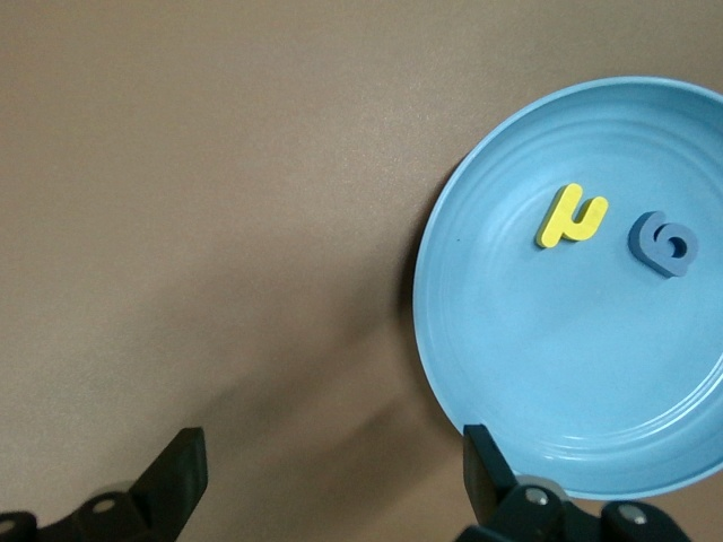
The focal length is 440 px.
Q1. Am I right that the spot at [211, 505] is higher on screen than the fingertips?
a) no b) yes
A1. a)

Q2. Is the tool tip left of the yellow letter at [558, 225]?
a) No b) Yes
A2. b)

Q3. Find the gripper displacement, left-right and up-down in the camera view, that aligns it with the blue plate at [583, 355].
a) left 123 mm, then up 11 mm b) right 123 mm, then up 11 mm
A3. b)

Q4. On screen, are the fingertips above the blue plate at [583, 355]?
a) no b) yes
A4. a)

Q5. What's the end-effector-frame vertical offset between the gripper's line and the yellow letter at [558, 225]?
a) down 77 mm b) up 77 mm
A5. b)

